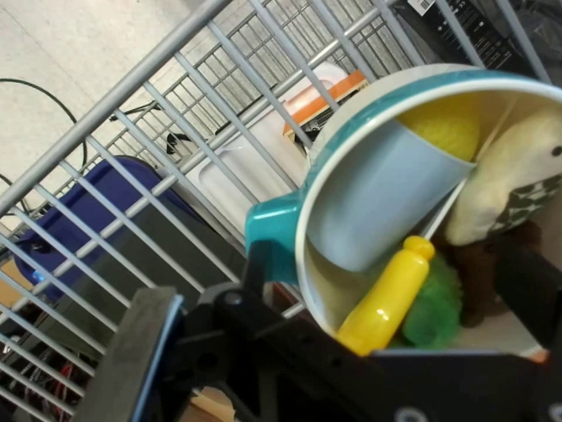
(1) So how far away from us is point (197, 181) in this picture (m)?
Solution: About 0.678 metres.
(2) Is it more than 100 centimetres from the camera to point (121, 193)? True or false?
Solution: False.
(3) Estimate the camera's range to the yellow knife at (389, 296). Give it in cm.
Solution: 16.2 centimetres from the camera.
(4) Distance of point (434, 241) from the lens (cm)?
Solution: It's about 19.1 centimetres away.
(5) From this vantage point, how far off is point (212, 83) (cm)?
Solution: 88.9 centimetres, roughly.
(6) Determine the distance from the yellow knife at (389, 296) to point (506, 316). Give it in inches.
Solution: approx 2.6 inches
